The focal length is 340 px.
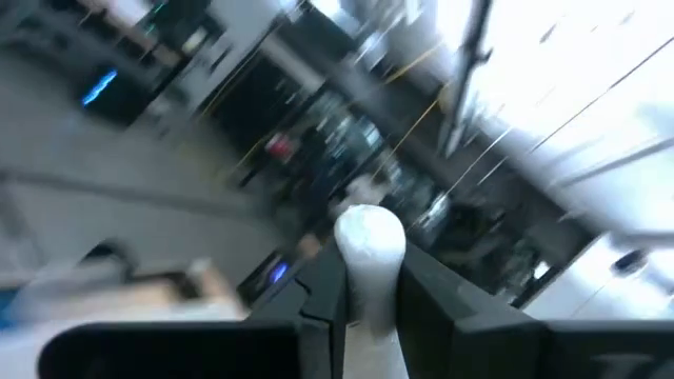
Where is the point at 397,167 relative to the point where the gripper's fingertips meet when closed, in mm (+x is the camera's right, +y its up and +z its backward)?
(750, 348, -4351)

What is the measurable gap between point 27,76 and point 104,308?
322.9 cm

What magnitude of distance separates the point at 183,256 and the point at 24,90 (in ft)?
5.754

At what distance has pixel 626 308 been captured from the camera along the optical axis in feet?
12.735

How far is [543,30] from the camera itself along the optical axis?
2596 mm

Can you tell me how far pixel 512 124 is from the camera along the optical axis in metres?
3.954

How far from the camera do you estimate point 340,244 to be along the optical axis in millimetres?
88

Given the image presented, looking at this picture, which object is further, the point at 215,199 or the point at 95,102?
the point at 215,199

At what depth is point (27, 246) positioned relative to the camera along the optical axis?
1.580 m

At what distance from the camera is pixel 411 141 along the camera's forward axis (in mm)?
4462

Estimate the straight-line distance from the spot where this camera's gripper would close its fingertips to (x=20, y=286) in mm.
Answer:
601

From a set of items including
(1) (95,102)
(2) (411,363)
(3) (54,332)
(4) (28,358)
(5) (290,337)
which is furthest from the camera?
(1) (95,102)

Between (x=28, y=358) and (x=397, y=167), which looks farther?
(x=397, y=167)

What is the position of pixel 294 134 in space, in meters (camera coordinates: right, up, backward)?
(-0.612, 0.802, -4.653)

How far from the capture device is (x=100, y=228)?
2.044 meters

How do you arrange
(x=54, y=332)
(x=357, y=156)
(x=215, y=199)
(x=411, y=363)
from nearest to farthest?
(x=411, y=363) → (x=54, y=332) → (x=215, y=199) → (x=357, y=156)

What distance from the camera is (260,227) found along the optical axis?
4.150 m

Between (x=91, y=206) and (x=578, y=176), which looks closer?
(x=91, y=206)

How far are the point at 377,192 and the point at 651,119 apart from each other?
2.664m

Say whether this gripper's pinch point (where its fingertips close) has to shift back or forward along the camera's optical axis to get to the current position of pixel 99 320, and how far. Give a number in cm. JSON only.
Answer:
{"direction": "forward", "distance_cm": 44.2}

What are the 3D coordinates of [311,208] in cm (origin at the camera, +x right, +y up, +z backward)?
(-37.2, -21.0, -453.2)

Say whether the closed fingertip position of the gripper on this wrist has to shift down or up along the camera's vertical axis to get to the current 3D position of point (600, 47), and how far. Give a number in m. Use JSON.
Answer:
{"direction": "up", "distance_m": 1.040}

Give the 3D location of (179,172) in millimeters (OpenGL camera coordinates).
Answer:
(-1687, 222, -3591)

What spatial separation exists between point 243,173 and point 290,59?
5.499 feet

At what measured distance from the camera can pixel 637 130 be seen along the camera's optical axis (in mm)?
2725

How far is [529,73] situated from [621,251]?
256.9cm

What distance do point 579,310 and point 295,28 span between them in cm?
499.8
